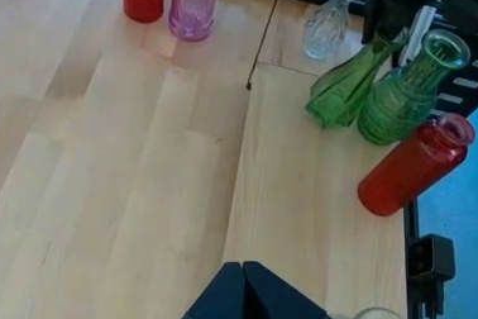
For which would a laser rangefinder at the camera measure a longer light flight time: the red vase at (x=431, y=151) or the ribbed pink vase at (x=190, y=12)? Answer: the ribbed pink vase
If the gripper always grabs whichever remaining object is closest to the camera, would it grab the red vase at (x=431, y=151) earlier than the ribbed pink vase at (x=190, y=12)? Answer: yes
